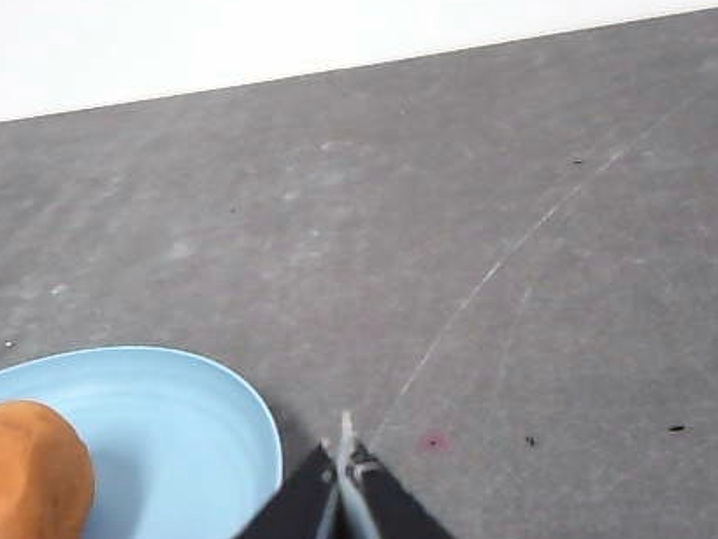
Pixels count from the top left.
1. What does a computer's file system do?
It organizes how files are stored, named and found on a storage device.
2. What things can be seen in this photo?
A light blue plate, a rounded orange object, a scratched grey surface and the gripper's tips
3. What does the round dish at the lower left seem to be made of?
Probably plastic
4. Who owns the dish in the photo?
Can't tell from the photo
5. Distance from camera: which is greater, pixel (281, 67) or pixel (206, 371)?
Probably pixel (281, 67).
